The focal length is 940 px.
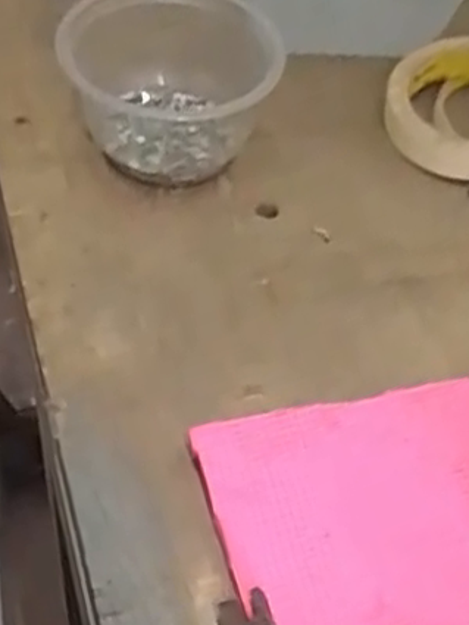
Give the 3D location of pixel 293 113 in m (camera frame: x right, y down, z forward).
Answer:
(0.035, -0.115, 0.570)

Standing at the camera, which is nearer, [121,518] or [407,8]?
[121,518]

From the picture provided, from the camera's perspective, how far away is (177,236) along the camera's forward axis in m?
0.509

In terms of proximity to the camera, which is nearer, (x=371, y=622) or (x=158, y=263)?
(x=371, y=622)

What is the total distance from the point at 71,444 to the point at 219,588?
0.098 meters

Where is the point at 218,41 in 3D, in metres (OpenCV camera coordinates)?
(-0.009, -0.151, 0.555)

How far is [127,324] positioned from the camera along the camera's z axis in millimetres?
476

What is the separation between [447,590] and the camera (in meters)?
0.394

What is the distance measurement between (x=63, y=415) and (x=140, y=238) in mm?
114

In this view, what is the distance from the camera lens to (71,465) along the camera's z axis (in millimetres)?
423

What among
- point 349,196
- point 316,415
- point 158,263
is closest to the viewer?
point 316,415

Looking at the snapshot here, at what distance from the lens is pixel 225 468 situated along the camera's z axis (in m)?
0.414

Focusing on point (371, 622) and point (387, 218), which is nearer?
point (371, 622)

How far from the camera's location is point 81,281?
0.486 meters

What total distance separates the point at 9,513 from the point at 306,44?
0.794m

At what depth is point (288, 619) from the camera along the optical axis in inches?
14.92

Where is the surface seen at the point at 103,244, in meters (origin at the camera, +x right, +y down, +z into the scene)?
(-0.068, -0.034, 0.502)

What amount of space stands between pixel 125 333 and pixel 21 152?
0.448 ft

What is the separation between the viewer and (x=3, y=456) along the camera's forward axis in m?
1.173

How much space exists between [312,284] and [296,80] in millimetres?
153

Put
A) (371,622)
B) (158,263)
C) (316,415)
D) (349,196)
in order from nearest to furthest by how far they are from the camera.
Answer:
(371,622)
(316,415)
(158,263)
(349,196)

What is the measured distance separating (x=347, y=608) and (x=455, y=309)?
0.186 metres

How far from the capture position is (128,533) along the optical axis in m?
0.404
